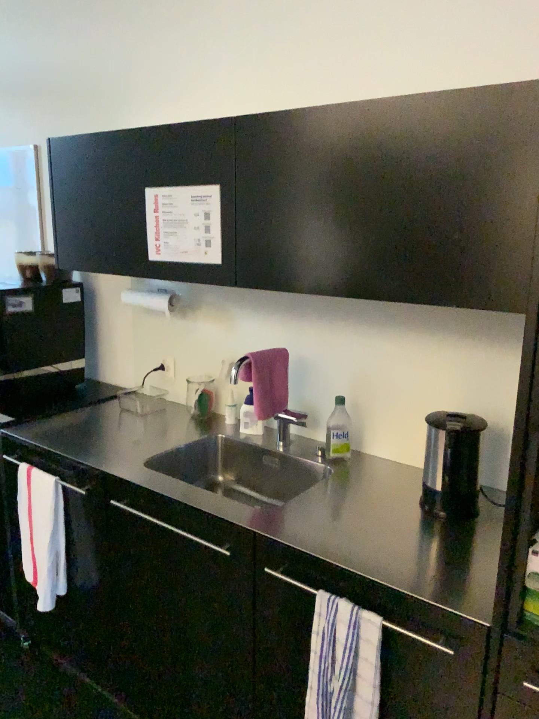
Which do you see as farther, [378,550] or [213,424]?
[213,424]

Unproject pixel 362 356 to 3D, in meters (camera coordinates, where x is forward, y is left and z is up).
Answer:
(1.86, -0.29, -0.02)

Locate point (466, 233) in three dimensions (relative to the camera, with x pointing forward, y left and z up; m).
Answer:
(1.25, -0.41, 0.25)

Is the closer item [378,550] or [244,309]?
[378,550]

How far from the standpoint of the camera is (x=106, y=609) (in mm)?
1854

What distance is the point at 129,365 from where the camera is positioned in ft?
8.33

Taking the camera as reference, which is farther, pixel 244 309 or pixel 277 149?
pixel 244 309

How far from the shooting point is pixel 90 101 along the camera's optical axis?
7.91ft

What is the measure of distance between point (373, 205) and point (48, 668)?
1.97 m

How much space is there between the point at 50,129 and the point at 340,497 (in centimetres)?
203

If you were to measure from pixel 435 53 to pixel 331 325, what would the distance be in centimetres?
81

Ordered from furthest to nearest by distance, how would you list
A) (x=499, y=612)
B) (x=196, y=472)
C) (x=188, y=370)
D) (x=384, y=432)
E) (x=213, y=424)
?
(x=188, y=370) → (x=213, y=424) → (x=196, y=472) → (x=384, y=432) → (x=499, y=612)

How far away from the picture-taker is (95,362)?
265 cm

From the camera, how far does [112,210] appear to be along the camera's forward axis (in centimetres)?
192

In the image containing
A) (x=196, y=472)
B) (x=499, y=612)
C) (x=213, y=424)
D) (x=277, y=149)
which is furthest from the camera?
(x=213, y=424)

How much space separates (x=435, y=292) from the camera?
1.32 metres

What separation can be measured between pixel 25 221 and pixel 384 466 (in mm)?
1998

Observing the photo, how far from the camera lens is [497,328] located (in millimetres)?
1594

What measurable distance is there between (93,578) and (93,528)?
174 millimetres

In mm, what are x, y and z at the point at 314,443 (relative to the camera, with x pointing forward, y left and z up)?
(1981, -153, -305)

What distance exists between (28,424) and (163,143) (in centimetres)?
110

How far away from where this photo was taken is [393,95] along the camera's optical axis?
63.3 inches

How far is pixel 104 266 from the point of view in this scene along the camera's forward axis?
1.99 m
